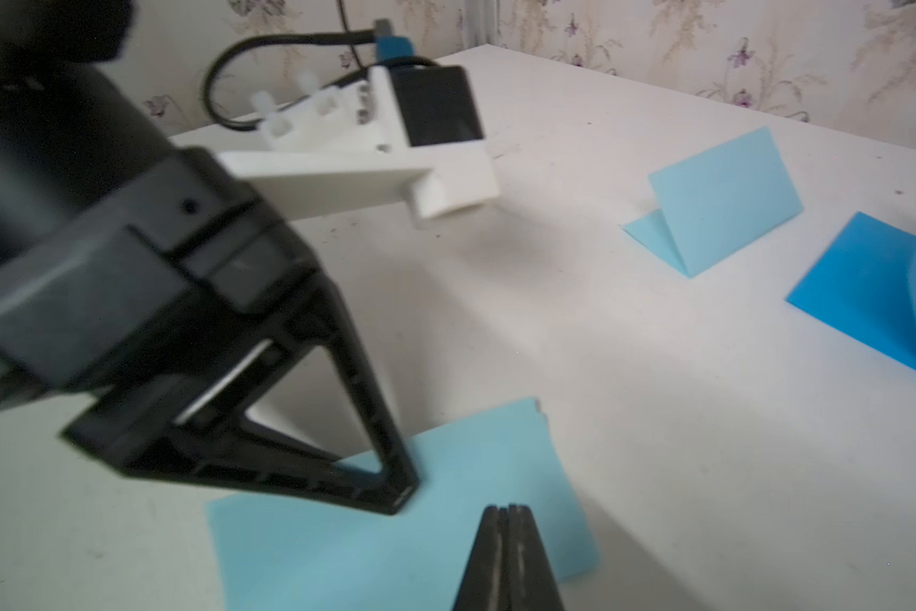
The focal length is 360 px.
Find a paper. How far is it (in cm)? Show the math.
Pixel: (330, 572)
Opposite edges: (225, 602), (571, 488)
Span in pixels = √((571 − 225)² + (602 − 488)²) = 364 px
Actual span ≈ 12.3 cm
Depth = focal length × actual span / span in pixels = 360 × 12.3 / 364 = 12.2 cm
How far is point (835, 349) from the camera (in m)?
0.18
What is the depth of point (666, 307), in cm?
20.0
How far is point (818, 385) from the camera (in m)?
0.17
